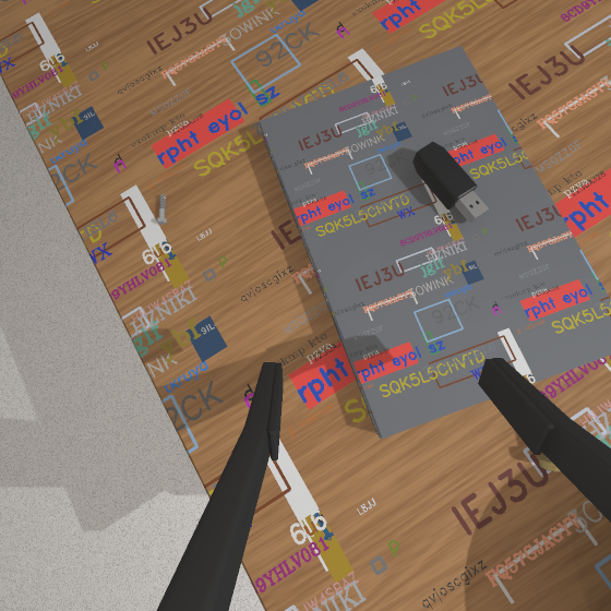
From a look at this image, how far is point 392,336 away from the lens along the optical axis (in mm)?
143

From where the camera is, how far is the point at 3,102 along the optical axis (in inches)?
40.59

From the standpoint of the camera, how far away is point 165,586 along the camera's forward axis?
0.724 m

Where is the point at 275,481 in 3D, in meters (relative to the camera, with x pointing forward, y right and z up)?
(0.146, -0.015, -0.086)

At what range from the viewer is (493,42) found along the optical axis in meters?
0.182

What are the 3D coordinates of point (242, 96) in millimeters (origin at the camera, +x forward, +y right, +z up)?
(188, -39, 131)

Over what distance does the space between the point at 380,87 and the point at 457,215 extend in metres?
0.086

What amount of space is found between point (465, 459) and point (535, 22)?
257 millimetres

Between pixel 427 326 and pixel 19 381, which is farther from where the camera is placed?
pixel 19 381

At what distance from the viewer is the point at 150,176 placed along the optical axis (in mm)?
183

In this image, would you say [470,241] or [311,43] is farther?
[311,43]

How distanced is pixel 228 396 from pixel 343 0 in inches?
10.17

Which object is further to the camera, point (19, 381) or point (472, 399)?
point (19, 381)

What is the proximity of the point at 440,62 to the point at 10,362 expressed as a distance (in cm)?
118.8

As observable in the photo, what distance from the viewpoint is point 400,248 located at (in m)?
0.151

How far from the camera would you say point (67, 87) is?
20.0cm

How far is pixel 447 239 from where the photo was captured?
5.89 inches
